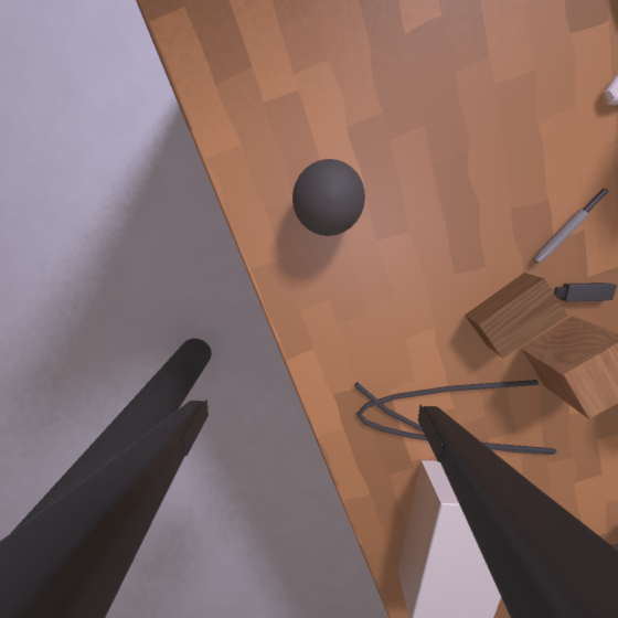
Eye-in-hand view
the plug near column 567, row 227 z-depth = 21 centimeters
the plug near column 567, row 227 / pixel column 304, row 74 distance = 19 centimeters
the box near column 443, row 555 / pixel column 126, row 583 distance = 153 centimeters
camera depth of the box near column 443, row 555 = 25 centimeters
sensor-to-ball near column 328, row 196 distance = 17 centimeters
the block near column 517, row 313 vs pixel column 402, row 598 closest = The block near column 517, row 313
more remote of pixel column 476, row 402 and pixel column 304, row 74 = Pixel column 476, row 402
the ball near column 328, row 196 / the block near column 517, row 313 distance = 15 centimeters
